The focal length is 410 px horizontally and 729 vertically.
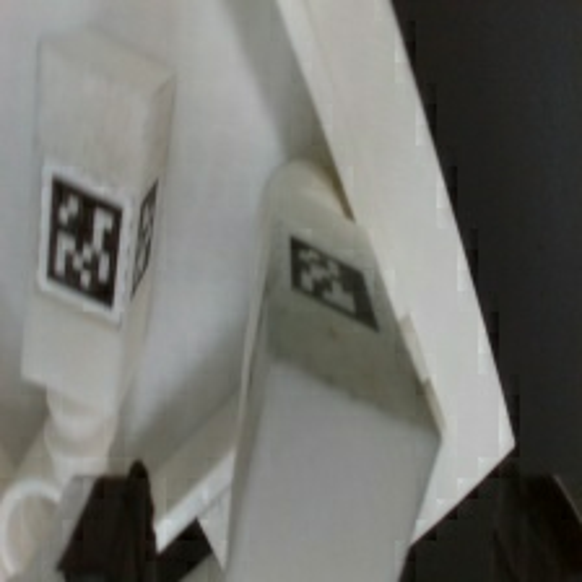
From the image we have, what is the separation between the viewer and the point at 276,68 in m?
0.15

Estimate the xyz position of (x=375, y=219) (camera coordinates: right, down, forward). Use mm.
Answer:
(26, -12, 131)

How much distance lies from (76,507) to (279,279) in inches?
1.83

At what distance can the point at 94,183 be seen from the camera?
0.410ft

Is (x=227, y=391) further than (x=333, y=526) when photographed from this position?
Yes

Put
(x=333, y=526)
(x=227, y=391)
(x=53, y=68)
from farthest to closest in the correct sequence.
(x=227, y=391), (x=53, y=68), (x=333, y=526)

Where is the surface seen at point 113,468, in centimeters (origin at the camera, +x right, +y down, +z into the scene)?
(-7.9, 4.4, 17.8)

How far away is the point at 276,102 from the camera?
14.9cm

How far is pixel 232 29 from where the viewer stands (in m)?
0.14

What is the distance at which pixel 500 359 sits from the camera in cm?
17.7

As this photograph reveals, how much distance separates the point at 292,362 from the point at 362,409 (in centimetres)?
1.3

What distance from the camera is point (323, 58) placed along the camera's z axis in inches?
4.73

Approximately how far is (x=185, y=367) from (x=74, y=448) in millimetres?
43

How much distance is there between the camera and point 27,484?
15.2 cm

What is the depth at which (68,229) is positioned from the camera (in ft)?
0.42

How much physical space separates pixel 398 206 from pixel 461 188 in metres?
0.04

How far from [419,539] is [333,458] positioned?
14.0 centimetres

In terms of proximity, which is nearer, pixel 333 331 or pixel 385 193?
pixel 333 331

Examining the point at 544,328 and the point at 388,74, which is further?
the point at 544,328

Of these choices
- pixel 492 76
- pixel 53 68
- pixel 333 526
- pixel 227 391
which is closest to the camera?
pixel 333 526

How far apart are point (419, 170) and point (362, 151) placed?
0.02 meters

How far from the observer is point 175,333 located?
166 mm

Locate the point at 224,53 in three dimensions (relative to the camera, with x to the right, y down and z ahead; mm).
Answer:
(-25, -46, 145)
